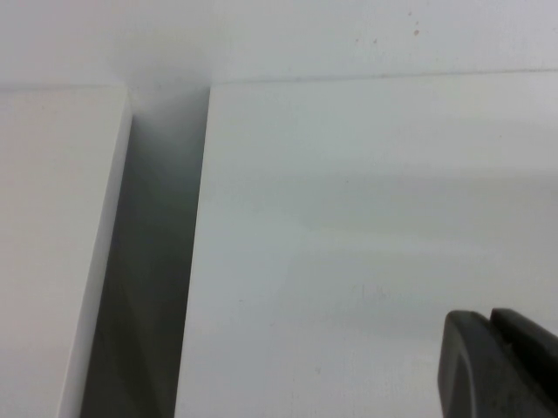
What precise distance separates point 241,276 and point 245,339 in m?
0.053

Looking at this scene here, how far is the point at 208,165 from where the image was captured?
461mm

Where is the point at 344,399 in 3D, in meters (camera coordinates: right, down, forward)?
(0.037, 0.098, 0.283)

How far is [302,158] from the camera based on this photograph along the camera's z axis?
46.8 cm

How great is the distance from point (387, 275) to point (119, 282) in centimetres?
51.2

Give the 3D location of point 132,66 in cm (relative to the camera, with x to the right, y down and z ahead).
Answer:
(-15.5, -16.2, 57.2)

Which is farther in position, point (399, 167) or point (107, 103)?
point (107, 103)

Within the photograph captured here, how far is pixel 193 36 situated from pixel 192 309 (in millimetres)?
333

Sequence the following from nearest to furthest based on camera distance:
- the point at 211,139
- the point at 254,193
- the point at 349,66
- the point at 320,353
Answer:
1. the point at 320,353
2. the point at 254,193
3. the point at 211,139
4. the point at 349,66

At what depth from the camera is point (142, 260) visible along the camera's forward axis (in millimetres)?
737

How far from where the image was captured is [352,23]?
556 millimetres

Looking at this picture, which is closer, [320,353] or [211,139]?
[320,353]

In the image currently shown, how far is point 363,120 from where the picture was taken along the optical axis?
20.39 inches

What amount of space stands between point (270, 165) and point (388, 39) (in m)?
0.222

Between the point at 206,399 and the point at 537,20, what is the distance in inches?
20.61

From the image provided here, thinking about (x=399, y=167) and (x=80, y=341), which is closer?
(x=80, y=341)

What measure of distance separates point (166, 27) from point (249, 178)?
211 millimetres

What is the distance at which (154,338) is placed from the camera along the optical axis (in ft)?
2.734

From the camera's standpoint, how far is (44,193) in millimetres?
432

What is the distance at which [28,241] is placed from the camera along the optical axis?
38.6cm

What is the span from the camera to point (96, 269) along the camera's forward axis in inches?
14.97

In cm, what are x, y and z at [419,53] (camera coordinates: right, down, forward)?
(15.8, -17.9, 58.2)

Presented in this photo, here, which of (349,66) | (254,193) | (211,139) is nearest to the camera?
(254,193)
